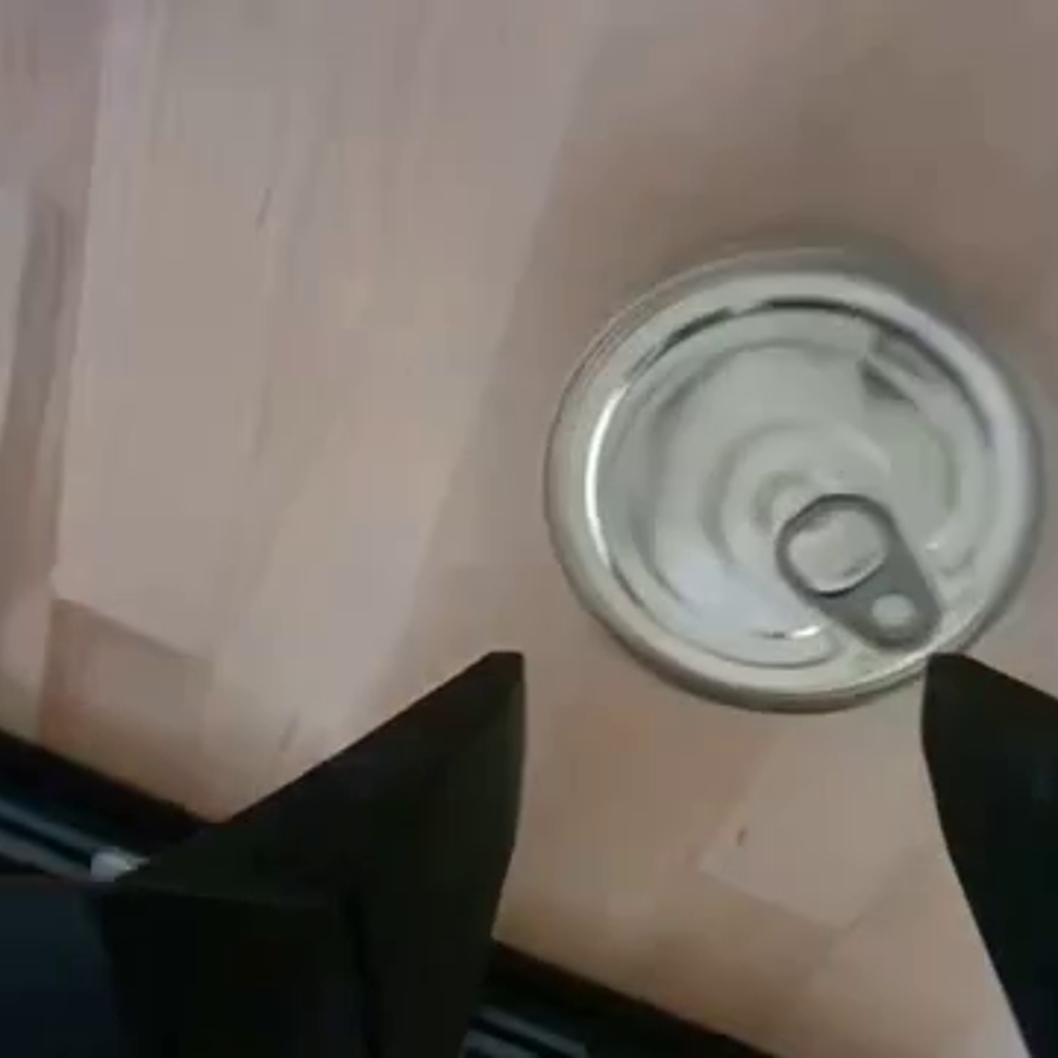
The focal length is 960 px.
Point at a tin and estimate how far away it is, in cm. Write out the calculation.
Position in the image: (803, 474)
Opposite edges: (625, 646), (950, 322)
Span in pixels = sqrt((950 - 625)**2 + (646 - 322)**2) = 459 px
Actual span ~ 8.1 cm
Depth = focal length * actual span / span in pixels = 960 * 8.1 / 459 = 16.9 cm
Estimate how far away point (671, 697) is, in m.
0.239
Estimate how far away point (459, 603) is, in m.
0.236
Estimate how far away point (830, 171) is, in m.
0.178
